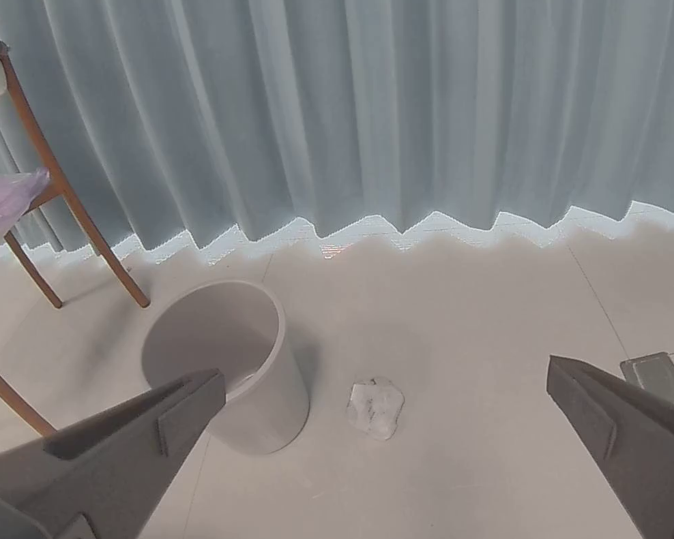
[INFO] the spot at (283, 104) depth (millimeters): 739
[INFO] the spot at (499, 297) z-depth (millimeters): 711
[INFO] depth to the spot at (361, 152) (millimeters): 771
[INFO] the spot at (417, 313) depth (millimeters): 725
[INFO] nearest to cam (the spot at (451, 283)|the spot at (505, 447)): spot at (505, 447)
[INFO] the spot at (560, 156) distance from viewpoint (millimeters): 738
